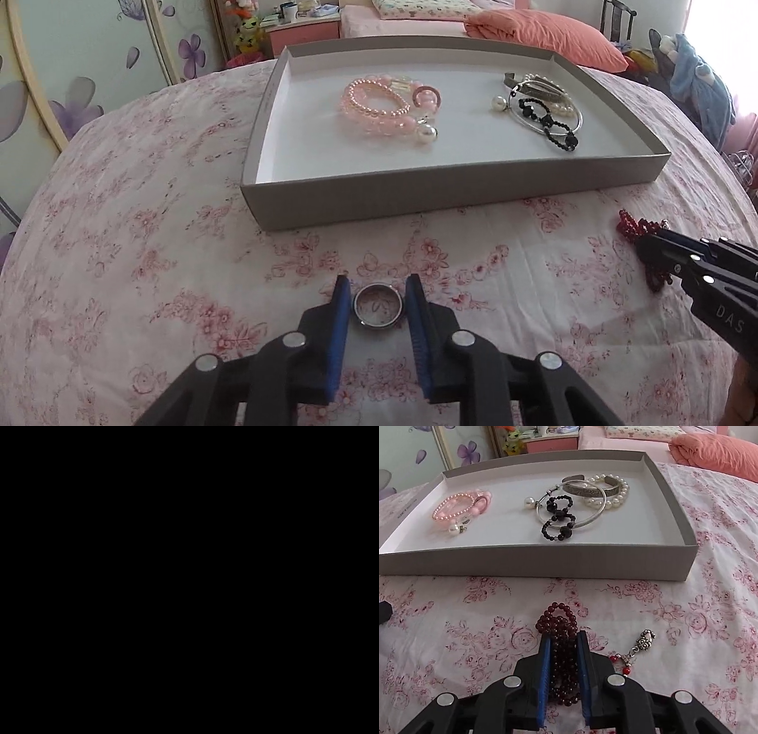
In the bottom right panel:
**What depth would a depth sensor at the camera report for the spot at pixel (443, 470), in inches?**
48.5 inches.

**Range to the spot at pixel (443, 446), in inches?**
44.9 inches.

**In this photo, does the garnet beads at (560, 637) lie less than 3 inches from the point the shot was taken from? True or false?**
False.

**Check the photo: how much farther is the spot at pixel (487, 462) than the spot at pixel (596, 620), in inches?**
5.9 inches.

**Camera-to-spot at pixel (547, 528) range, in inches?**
8.0 inches.

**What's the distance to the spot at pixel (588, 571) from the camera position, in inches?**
5.9 inches.

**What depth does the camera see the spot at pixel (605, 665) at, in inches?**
3.4 inches.

